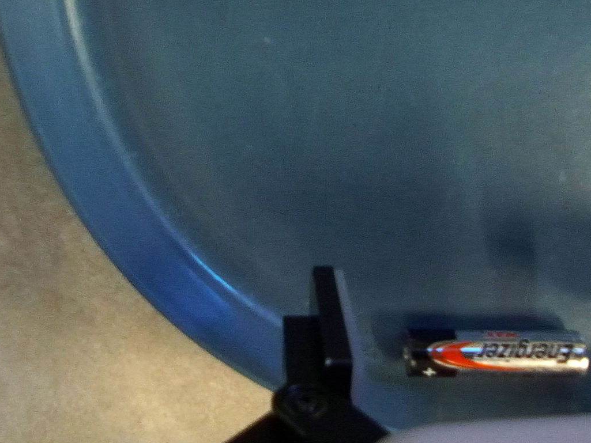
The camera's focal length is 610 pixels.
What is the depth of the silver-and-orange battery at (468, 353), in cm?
16.7
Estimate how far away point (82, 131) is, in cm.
15.7
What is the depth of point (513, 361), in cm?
17.0
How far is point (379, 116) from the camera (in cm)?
16.2
